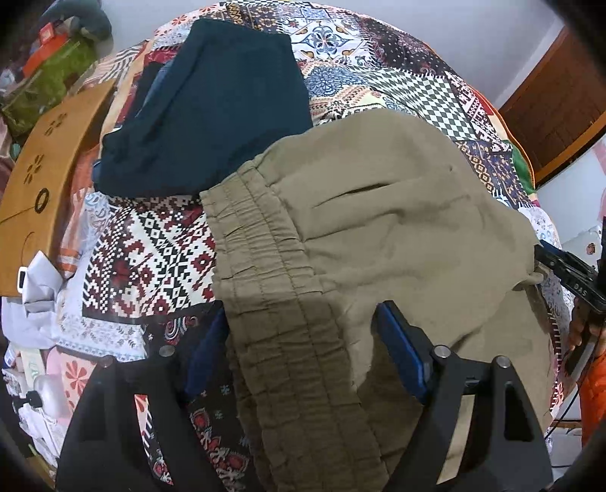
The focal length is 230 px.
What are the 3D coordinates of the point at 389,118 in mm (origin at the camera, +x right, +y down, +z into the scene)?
(85, -125, 196)

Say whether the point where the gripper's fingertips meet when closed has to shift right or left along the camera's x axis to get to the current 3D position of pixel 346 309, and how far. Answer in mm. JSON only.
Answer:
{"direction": "right", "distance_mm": 21}

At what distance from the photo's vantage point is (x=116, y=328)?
161 mm

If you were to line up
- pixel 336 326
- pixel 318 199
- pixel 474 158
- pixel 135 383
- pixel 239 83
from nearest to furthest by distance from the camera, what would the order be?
pixel 135 383 → pixel 336 326 → pixel 318 199 → pixel 239 83 → pixel 474 158

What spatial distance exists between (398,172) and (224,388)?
18.7 cm

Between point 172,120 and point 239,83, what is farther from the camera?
point 239,83

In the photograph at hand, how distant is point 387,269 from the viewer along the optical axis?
0.409 ft

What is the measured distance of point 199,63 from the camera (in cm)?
22.6

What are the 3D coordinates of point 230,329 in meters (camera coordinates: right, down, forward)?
(-0.036, 0.042, 0.104)

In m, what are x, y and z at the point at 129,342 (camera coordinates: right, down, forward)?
(-0.169, 0.096, 0.163)

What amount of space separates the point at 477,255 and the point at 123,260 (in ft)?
1.058

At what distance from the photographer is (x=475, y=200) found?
0.542ft

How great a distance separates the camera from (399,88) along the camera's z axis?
30.5 cm

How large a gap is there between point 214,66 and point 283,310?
0.321m

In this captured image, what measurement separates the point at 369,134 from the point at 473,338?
178 mm

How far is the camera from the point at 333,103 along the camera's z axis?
9.24 inches

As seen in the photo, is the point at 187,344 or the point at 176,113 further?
the point at 176,113

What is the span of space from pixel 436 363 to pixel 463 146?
409mm

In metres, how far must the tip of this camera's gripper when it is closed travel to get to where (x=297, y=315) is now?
0.022

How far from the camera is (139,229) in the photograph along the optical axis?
8.22 inches

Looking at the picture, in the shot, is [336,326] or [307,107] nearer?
[336,326]

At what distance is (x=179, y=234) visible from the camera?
0.224m

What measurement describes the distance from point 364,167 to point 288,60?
0.875 ft

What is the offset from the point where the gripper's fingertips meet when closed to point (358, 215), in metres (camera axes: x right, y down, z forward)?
(0.033, -0.052, 0.009)

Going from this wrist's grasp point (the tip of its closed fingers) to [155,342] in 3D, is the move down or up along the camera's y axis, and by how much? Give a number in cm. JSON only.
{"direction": "down", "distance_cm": 4.6}

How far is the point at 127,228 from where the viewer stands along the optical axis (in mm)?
201

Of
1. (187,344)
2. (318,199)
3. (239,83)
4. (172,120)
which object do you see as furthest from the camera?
(239,83)
